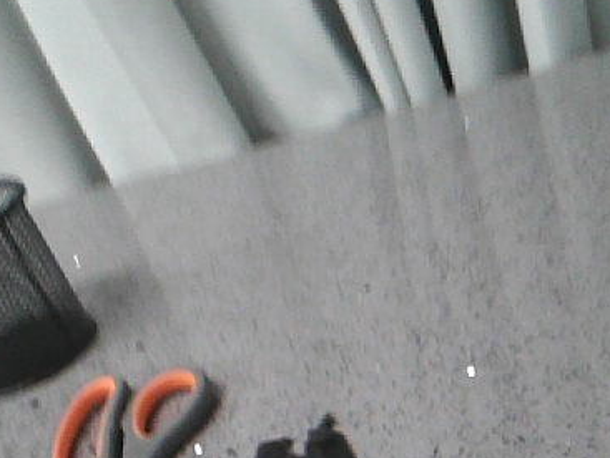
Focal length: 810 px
Does the point at (388, 272) appear closer to the camera than the point at (163, 98) in this picture? -> Yes.
Does the point at (339, 113) appear closer to the camera than the point at (521, 292) in this picture? -> No.
Does the point at (467, 253) appear closer to the camera than the point at (291, 397) in this picture? -> No.
Depth to the point at (595, 345), please. Tell me briefly. -> The camera is 32.7 centimetres from the point at (595, 345).
Quick check: how far is the point at (467, 253) from the point at (291, 397)? Tell me briefly. -> 12.5 centimetres or so.
